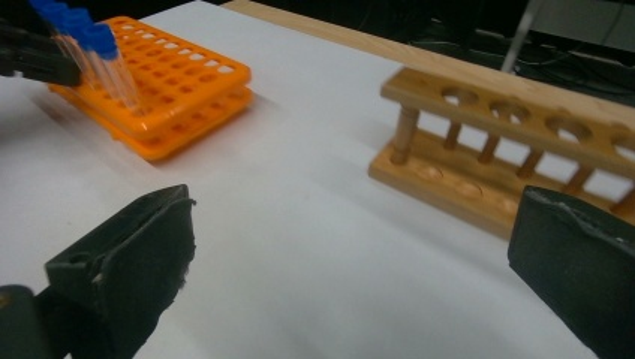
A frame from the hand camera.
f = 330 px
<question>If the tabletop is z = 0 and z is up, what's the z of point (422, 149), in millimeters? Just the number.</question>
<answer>15</answer>
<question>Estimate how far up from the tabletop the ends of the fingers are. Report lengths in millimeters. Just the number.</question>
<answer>109</answer>
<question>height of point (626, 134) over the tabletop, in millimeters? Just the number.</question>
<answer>85</answer>
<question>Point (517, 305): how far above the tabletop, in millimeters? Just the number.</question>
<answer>0</answer>
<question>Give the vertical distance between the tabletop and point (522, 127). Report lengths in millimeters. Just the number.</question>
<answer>84</answer>
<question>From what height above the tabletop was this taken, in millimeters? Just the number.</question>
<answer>194</answer>
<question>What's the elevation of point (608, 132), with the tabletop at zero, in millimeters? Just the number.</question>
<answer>85</answer>
